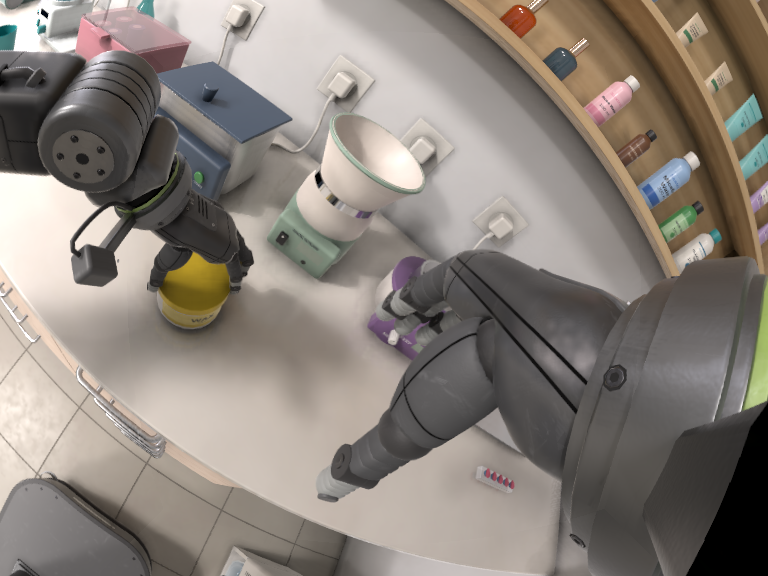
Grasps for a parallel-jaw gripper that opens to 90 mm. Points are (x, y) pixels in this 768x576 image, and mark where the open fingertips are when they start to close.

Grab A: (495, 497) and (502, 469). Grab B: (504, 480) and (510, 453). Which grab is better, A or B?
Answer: A

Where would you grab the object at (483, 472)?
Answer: [[483, 491], [497, 471]]

